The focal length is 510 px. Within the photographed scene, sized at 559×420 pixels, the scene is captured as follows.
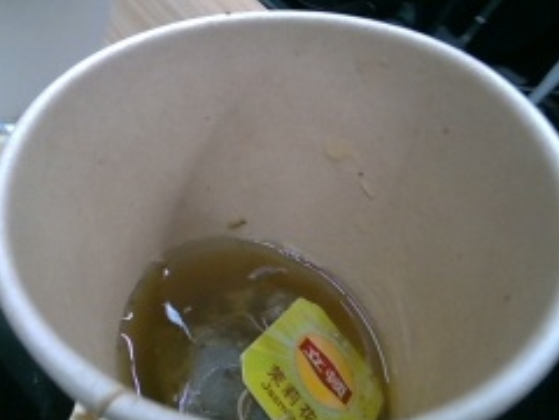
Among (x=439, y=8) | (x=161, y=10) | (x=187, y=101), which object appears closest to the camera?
(x=187, y=101)

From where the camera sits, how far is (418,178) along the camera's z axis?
9.9 cm

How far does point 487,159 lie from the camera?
84mm

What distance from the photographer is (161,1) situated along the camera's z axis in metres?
0.475

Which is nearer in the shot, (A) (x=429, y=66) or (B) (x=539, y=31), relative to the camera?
(A) (x=429, y=66)

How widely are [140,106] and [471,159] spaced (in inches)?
2.27

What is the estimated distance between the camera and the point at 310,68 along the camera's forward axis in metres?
0.099

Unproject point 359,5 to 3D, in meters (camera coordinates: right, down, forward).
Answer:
(0.284, -0.740, 1.880)

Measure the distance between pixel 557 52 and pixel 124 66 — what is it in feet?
7.215

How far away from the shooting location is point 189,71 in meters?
0.094

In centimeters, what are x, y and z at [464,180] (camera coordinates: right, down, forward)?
(3.0, -0.5, 8.9)

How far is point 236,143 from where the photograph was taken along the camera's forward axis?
0.376ft

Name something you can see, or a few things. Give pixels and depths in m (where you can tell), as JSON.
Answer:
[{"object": "yellow tag", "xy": [313, 374]}, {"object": "cup", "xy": [289, 159], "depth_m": 0.119}]

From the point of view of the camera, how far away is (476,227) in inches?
3.46

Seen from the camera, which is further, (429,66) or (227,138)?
(227,138)

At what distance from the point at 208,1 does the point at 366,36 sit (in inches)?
17.97

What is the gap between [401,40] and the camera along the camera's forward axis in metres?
0.090
